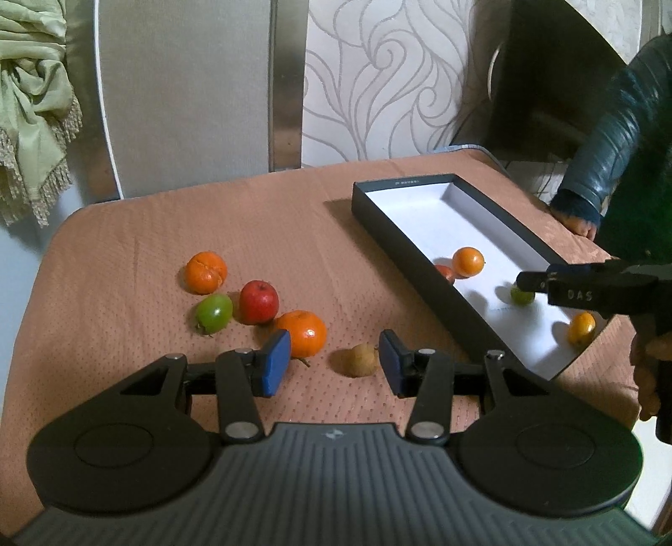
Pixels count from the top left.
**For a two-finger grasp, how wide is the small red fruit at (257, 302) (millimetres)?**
33 millimetres.

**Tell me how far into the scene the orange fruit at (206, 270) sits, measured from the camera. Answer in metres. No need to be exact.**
0.26 metres.

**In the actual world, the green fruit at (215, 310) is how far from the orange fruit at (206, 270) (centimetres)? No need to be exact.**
5 centimetres.

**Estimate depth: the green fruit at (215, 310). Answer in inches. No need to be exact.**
9 inches.

